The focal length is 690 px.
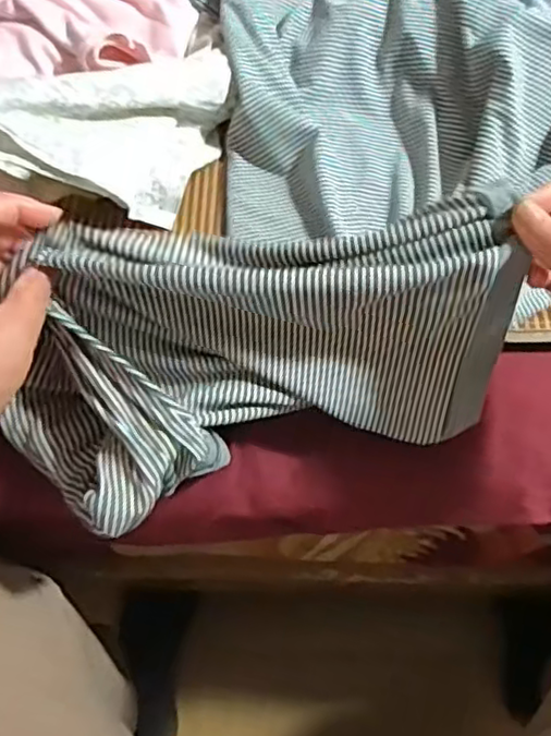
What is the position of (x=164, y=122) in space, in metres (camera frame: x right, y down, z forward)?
(-0.079, -0.180, 0.526)

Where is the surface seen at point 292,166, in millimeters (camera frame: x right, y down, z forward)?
(15, -150, 525)

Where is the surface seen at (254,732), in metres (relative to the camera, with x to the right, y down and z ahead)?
(-0.021, 0.416, 0.774)

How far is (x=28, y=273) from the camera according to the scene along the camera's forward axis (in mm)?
392

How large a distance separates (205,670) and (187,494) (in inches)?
17.05

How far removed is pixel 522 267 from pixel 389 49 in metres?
0.278

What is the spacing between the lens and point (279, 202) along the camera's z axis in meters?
0.520

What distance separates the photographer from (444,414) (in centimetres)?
41.4

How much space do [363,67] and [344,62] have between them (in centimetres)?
1.6

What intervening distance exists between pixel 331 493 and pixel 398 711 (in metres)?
0.447

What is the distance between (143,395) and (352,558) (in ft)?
0.884

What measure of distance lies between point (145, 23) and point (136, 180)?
156 mm

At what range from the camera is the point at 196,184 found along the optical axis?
53.6cm

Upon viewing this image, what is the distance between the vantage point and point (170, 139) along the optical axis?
52.5cm

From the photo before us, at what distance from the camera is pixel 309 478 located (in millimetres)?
456

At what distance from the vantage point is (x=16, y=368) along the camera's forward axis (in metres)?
0.359

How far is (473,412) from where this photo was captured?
40.7 cm

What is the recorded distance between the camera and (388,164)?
534 mm
